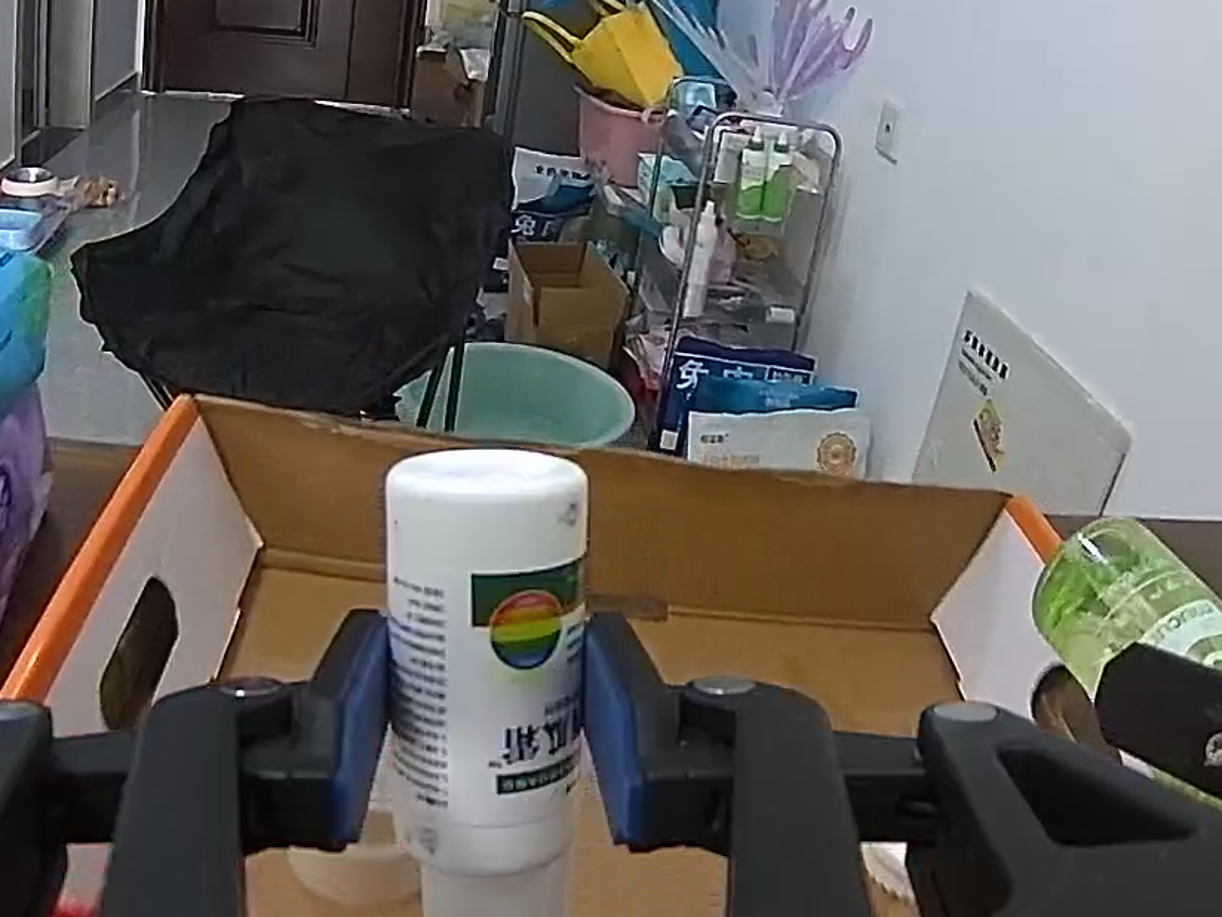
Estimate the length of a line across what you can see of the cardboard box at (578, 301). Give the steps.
Real span ~ 23.5 cm
Endpoints: (510, 282), (623, 314)
Apparent span = sqrt((623 - 510)**2 + (314 - 282)**2) = 117 px
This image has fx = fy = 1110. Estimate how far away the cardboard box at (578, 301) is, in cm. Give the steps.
Depth = focal length * real span / apparent span = 1110 * 23.5 / 117 = 222.9 cm
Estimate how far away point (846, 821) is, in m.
0.077
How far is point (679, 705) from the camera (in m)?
0.109
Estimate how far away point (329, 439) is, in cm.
40.2
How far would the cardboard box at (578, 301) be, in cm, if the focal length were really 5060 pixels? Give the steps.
Depth = focal length * real span / apparent span = 5060 * 23.5 / 117 = 1016.3 cm
